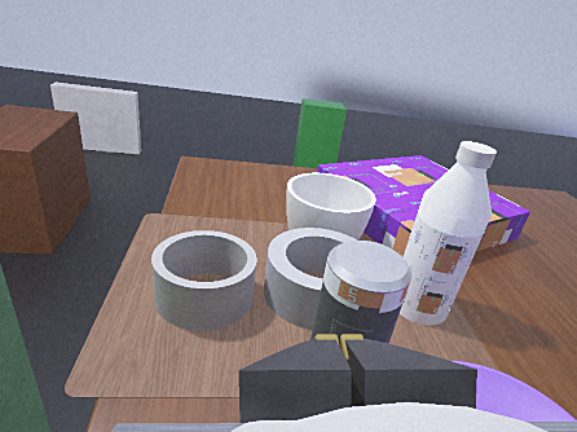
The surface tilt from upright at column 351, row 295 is 0°.
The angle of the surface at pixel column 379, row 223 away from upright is 0°.
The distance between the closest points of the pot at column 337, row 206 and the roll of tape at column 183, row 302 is 8.7 centimeters.
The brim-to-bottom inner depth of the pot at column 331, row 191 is 6.3 centimeters.
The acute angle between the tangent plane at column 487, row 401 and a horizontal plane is 30°.
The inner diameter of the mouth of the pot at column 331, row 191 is 9.9 centimeters.
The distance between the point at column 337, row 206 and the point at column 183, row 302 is 27.3 centimeters.
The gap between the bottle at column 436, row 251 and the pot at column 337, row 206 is 6.9 centimeters.
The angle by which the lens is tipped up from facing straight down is 62°.
